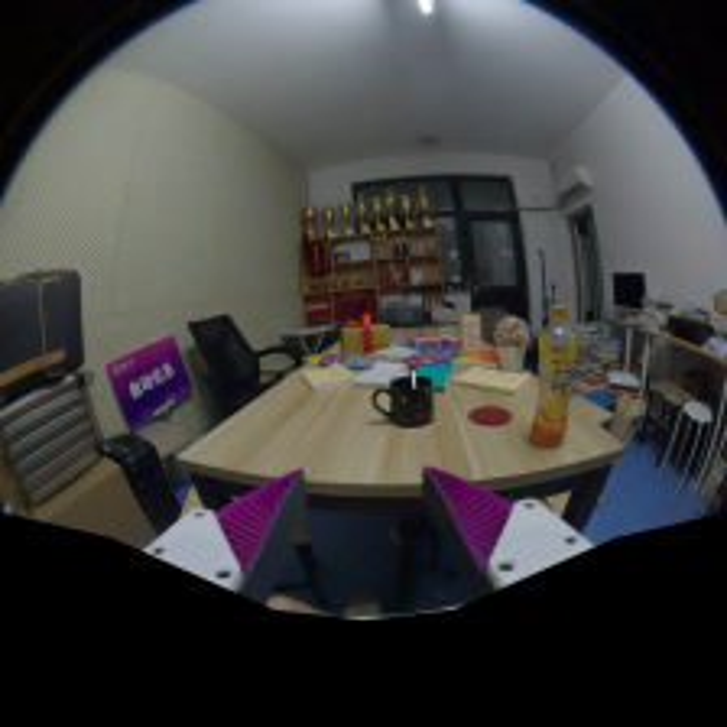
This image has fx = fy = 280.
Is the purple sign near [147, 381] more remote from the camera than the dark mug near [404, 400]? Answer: Yes
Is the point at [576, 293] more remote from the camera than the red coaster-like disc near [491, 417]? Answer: Yes
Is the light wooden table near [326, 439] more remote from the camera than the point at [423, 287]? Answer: No
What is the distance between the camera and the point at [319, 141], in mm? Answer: Roughly 2624 mm.
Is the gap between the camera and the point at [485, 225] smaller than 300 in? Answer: Yes
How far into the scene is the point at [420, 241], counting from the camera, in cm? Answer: 335.5 cm.
